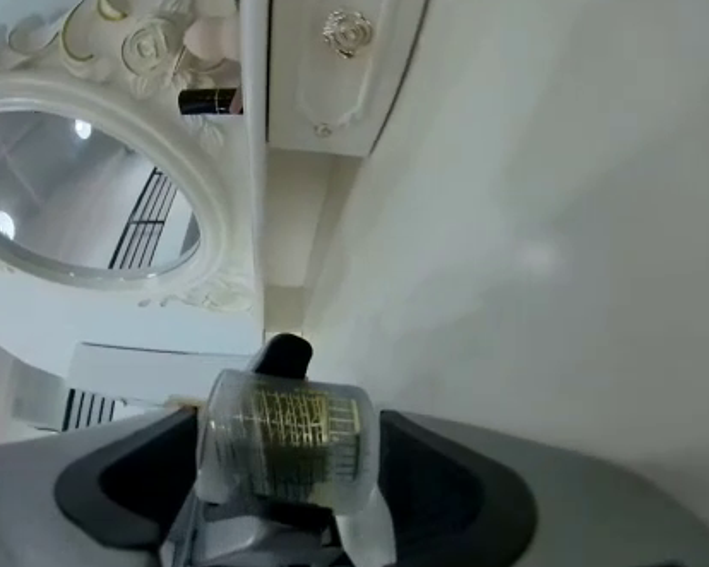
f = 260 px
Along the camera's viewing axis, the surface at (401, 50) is 118 mm out.
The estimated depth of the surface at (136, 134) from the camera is 192 mm.
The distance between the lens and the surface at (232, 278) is 476 mm.
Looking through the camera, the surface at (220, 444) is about 86 mm away.
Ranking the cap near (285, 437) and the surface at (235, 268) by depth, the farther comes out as the surface at (235, 268).
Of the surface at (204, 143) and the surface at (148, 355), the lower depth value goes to the surface at (204, 143).
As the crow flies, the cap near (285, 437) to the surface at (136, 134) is 324 mm.
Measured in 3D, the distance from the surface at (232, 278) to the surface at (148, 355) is 1025 mm.
